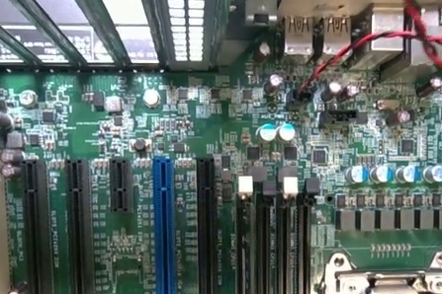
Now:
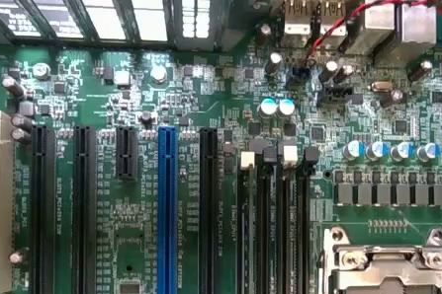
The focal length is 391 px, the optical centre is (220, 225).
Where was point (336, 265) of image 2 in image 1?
[337, 292]
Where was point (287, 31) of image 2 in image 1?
[287, 51]
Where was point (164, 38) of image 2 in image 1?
[155, 61]
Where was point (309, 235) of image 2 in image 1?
[309, 262]
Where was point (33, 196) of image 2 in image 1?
[27, 233]
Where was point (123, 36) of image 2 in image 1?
[111, 60]
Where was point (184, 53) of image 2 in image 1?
[178, 74]
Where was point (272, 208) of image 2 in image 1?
[272, 236]
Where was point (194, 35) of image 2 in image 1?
[187, 58]
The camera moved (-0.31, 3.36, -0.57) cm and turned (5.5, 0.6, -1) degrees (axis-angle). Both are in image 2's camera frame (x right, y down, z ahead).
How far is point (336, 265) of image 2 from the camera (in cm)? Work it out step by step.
Match in image 1: (337, 292)
Lens distortion: small
Corrected for the turn = (337, 292) rotated by (-5.5, -0.6, 1) degrees = (333, 333)
Shift in y = 333 − 265 = 68 px
Pixels from centre = 333 − 225 = 108 px
Depth = (focal length × move down − pixels from centre × move ahead) ÷ shift = (391 × 3.36 − 108 × (-0.57)) ÷ 68 = (1313.76 − (-61.56)) ÷ 68 = 1375.32 ÷ 68 = 20.2 cm
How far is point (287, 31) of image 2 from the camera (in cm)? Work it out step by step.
Match in image 1: (287, 51)
Lens distortion: small
Corrected for the turn = (287, 51) rotated by (-5.5, -0.6, 1) degrees = (283, 96)
Shift in y = 96 − 31 = 65 px
Pixels from centre = 96 − 225 = -129 px
Depth = (focal length × move down − pixels from centre × move ahead) ÷ shift = (391 × 3.36 − (-129) × (-0.57)) ÷ 65 = (1313.76 − 73.53) ÷ 65 = 1240.23 ÷ 65 = 19.1 cm
